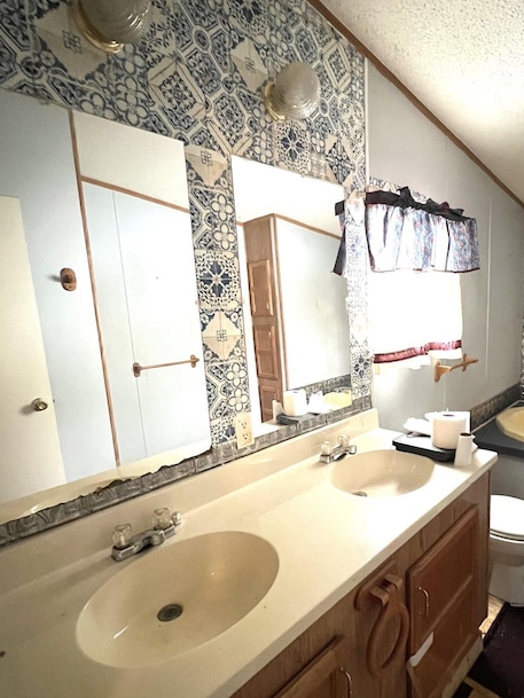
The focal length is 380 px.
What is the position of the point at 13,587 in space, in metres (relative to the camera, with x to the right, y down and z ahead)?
(-0.52, 0.51, 0.83)

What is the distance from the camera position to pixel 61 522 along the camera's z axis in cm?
91

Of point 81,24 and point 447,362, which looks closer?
point 81,24

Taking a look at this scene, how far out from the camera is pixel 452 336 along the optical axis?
1993 mm

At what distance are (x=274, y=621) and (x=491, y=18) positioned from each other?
1975 mm

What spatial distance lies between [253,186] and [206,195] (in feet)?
0.65

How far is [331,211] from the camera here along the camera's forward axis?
1.55m

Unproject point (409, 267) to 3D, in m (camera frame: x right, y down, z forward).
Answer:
(0.71, -0.38, 1.76)

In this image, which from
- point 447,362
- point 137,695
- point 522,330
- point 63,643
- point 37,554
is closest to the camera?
point 137,695

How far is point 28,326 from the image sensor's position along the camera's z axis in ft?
2.89

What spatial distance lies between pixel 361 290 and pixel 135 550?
130 cm

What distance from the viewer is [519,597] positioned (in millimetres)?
1524

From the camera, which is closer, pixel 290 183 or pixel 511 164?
pixel 290 183

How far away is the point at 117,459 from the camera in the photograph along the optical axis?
1.00 meters

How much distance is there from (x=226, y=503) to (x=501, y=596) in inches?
57.7

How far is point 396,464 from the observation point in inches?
54.7

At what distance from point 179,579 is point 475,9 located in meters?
2.03

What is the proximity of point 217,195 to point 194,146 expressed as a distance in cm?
14

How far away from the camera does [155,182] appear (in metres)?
1.08

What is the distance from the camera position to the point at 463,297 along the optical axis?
7.41 ft

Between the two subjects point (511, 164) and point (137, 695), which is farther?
point (511, 164)

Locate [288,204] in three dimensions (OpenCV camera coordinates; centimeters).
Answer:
(11, -51, 139)

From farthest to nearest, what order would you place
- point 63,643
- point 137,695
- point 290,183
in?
point 290,183 → point 63,643 → point 137,695
